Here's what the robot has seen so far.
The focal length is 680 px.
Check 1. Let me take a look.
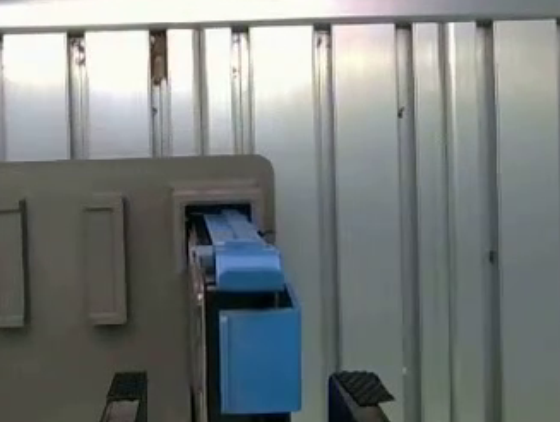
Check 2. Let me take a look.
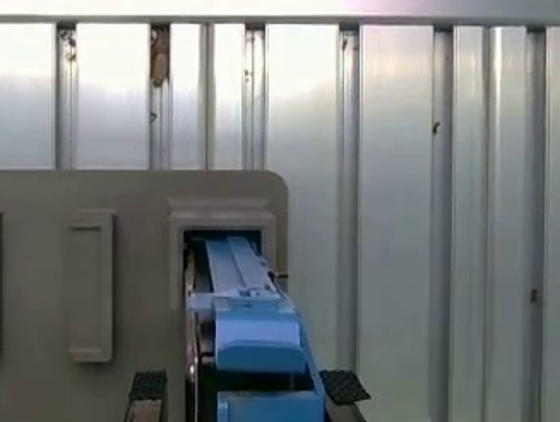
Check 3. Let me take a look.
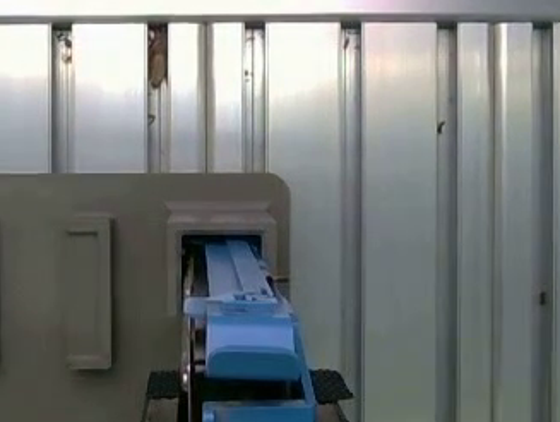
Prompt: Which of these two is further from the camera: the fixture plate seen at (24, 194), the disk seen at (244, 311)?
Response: The fixture plate.

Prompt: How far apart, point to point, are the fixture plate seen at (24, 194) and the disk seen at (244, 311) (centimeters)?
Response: 15.3 cm.

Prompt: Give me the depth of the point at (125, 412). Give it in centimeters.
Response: 27.6 cm.

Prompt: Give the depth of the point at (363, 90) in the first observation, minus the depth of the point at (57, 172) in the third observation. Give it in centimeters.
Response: 6.0 cm.

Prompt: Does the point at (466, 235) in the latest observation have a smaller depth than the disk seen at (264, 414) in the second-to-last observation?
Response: No.

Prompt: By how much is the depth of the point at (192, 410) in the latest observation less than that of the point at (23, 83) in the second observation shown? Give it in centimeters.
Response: 13.2 cm.

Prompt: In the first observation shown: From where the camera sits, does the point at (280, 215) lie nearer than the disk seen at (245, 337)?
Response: No.

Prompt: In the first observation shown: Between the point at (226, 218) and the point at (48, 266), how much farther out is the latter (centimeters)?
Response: 5.1 cm.

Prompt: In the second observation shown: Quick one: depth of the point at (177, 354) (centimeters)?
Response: 28.2 cm.

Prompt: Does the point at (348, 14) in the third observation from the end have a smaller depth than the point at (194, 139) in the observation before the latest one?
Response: No.

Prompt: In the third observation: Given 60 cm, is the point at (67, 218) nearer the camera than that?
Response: Yes.

